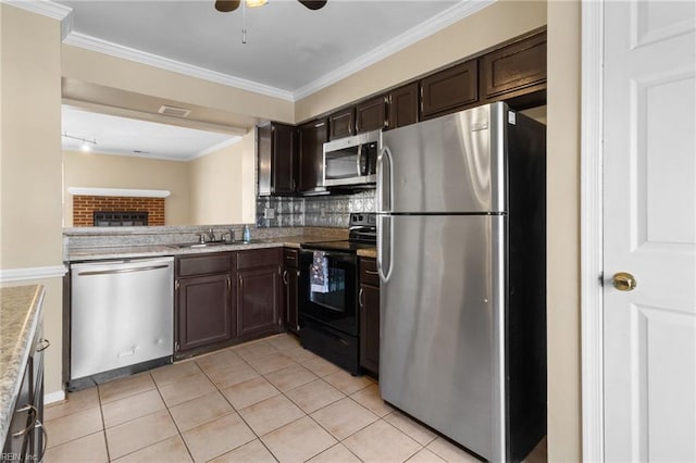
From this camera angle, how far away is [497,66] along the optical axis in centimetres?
216

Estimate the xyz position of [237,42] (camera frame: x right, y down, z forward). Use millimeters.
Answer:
(-879, -1502, 2805)

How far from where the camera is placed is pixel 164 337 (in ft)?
9.39

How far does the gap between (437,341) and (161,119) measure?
137 inches

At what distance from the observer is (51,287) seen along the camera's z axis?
232 centimetres

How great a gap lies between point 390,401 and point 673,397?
136 cm

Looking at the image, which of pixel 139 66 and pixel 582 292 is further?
pixel 139 66

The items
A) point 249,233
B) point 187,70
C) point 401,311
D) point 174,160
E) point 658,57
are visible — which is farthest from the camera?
point 174,160

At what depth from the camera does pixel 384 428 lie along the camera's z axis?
2.02 meters

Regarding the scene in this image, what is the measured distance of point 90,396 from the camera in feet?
7.92

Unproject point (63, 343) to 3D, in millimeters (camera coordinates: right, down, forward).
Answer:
(-1956, 774, 2424)

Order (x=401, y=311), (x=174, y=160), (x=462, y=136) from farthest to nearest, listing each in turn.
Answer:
(x=174, y=160) > (x=401, y=311) > (x=462, y=136)

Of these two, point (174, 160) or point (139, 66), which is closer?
point (139, 66)

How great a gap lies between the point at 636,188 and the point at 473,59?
1.42 meters

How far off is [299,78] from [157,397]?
9.87 ft

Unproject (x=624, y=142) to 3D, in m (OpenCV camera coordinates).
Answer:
(1.01, -0.32, 1.29)

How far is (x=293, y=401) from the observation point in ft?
7.62

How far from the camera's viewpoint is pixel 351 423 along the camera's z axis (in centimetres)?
207

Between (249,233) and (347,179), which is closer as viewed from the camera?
(347,179)

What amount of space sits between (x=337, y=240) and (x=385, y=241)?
149 cm

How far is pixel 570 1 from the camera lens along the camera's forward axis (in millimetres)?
1410

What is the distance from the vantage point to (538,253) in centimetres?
189

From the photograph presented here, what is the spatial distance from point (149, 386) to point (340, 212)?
2.33 m
